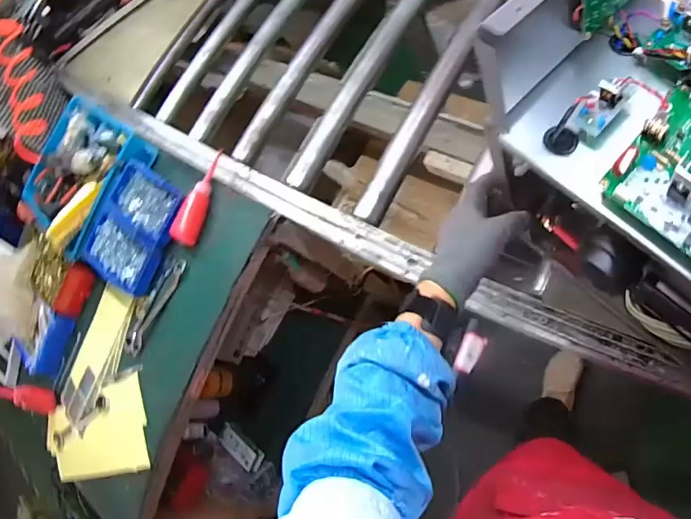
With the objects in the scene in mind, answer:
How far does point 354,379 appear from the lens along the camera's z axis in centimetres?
39.8

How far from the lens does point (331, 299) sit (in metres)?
1.261

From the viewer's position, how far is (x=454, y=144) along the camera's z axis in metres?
0.991

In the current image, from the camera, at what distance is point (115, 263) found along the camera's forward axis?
0.869 metres

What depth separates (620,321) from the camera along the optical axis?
560 millimetres

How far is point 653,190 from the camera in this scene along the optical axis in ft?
1.044

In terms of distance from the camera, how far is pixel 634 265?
383 mm

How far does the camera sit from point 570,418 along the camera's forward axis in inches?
44.40

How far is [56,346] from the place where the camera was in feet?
3.031
